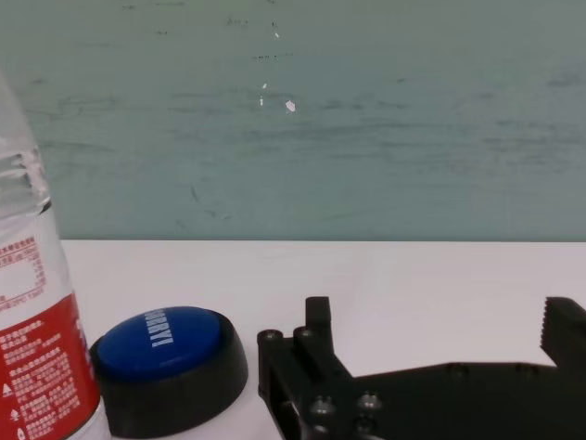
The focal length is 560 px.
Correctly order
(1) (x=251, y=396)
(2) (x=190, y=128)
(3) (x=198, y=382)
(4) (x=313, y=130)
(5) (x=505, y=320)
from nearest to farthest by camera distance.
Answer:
(3) (x=198, y=382) < (1) (x=251, y=396) < (5) (x=505, y=320) < (4) (x=313, y=130) < (2) (x=190, y=128)

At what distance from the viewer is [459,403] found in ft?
0.349

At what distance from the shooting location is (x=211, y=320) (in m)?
0.314

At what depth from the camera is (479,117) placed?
0.444 meters

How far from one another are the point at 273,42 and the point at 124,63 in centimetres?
14.4

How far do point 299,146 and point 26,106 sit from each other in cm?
28.0

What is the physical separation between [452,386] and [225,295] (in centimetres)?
32.6

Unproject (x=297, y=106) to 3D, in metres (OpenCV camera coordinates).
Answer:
(0.004, -0.098, 0.483)

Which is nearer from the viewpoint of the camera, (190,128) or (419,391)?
(419,391)

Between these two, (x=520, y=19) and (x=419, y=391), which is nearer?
(x=419, y=391)

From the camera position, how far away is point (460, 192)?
1.534 feet

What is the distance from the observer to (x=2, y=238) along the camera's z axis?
200 mm

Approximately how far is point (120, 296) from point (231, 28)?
0.239m

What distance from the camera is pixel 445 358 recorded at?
1.035 ft

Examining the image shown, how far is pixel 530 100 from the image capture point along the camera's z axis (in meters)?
0.429

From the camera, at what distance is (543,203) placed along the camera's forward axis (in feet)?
1.481

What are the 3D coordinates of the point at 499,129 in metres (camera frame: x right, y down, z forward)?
(0.162, -0.071, 0.443)

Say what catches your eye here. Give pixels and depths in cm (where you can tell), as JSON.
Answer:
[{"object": "water bottle", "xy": [37, 330]}, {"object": "button", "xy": [167, 365], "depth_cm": 27.6}]
